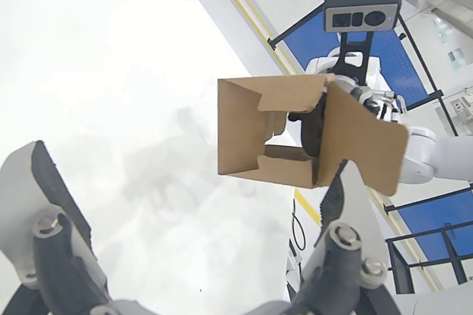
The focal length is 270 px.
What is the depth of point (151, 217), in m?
0.32
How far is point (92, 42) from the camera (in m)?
0.36
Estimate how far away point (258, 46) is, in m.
2.74
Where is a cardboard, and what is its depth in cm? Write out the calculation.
Pixel: (253, 107)
Edge pixels: (306, 187), (316, 74)
Apparent span = √((316 − 306)² + (187 − 74)²) = 113 px
Real span ≈ 8.2 cm
Depth = focal length × real span ÷ apparent span = 270 × 8.2 ÷ 113 = 19.6 cm
